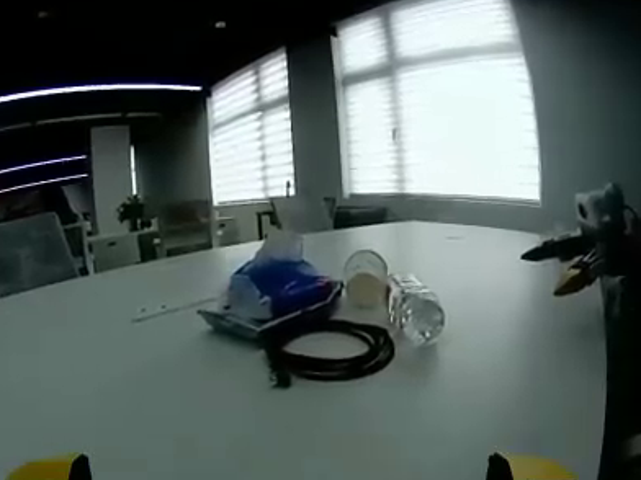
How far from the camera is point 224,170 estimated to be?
4795 mm

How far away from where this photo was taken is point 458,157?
2.389m

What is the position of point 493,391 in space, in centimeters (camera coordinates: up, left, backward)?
(-12.3, -15.1, -24.9)

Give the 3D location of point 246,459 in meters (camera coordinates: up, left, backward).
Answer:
(-0.140, 0.047, -0.185)

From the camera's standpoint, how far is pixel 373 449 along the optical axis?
194 millimetres

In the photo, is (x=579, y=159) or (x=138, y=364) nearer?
(x=138, y=364)

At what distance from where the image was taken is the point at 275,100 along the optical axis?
12.840ft

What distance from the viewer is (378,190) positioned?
3.040m

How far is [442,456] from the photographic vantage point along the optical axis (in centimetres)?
18.0

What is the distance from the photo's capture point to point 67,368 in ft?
0.980

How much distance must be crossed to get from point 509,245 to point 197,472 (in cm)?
113.4

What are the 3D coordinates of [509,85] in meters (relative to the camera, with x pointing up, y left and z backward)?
(1.124, -1.305, -1.978)

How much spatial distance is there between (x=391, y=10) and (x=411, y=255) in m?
2.768

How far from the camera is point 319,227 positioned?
2387mm

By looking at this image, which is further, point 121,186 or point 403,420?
point 121,186

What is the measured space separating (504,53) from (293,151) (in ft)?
8.072

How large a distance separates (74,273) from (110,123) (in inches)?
208.23

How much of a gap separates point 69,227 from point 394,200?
2.653m

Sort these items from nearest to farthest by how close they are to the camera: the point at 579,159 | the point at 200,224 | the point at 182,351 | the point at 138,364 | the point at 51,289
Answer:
1. the point at 138,364
2. the point at 182,351
3. the point at 51,289
4. the point at 579,159
5. the point at 200,224

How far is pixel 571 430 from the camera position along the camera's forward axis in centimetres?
17.7

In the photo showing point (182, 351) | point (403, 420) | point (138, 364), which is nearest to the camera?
point (403, 420)

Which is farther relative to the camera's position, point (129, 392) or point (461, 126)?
point (461, 126)

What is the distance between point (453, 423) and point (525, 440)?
58 mm
